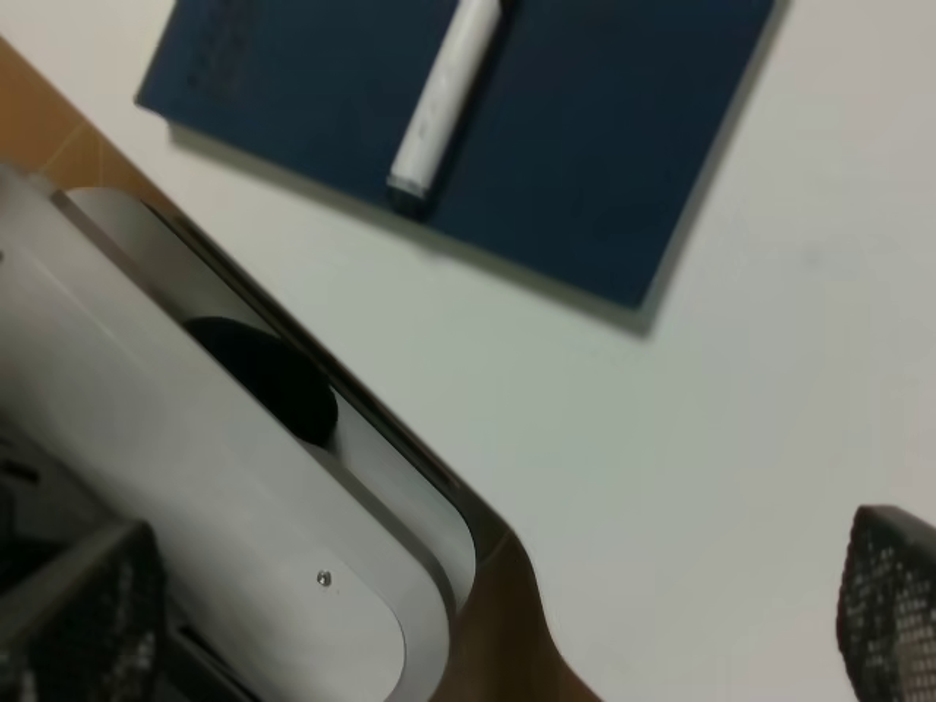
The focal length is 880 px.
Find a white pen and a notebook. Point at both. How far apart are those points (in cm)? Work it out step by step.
White pen: at (417, 174), depth ~ 32.1 cm
Notebook: at (603, 95), depth ~ 32.9 cm
Offset across the image ~ 7.5 cm
Depth offset = 32.9 - 32.1 = 0.8 cm
Straight-line distance = sqrt(offset across the image**2 + depth offset**2) = sqrt(7.5**2 + 0.8**2) = 7.5 cm
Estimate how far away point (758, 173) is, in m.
0.340
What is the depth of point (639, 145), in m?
0.328
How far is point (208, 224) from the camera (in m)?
0.365
